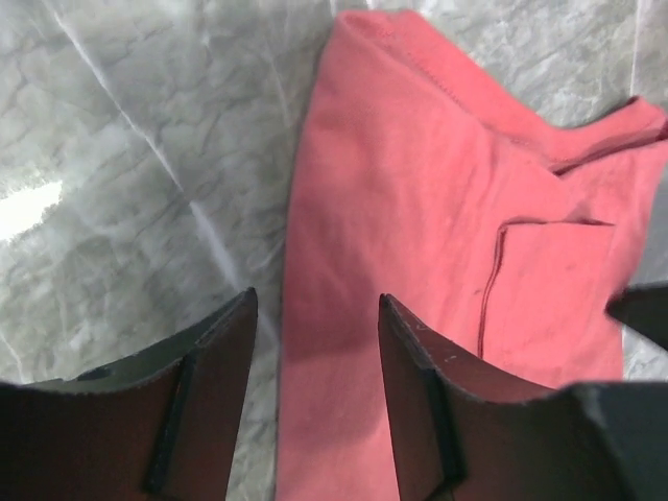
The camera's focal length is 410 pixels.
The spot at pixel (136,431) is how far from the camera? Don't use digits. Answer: Six centimetres.
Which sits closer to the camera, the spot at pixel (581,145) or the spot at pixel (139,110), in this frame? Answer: The spot at pixel (139,110).
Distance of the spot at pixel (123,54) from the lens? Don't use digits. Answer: Twelve centimetres.
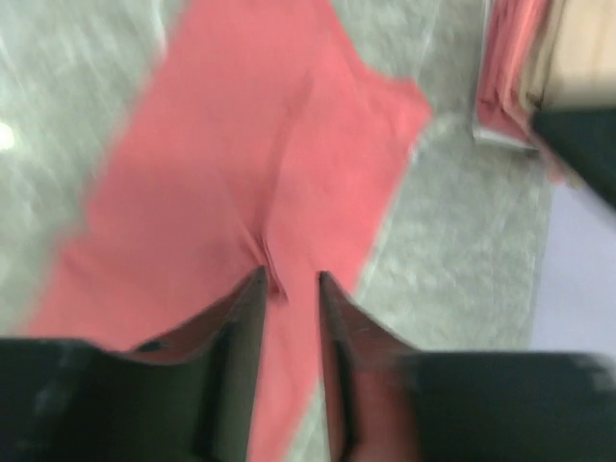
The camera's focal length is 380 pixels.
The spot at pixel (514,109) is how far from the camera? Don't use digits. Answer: Forty-one centimetres.
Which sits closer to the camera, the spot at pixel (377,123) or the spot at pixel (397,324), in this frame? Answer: The spot at pixel (377,123).
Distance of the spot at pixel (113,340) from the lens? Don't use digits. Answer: Twenty-six centimetres.
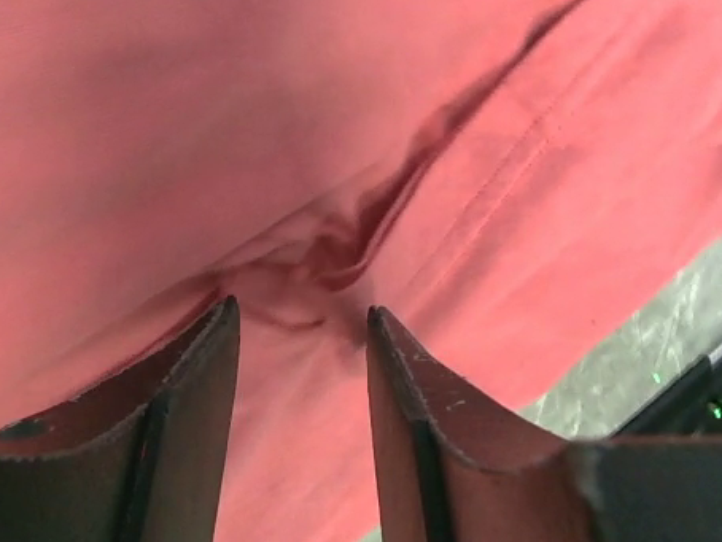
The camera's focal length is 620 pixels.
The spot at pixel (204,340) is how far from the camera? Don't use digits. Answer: Eleven centimetres.
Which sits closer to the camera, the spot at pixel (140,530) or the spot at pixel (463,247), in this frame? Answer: The spot at pixel (140,530).
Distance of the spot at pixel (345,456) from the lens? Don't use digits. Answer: Twenty-three centimetres.
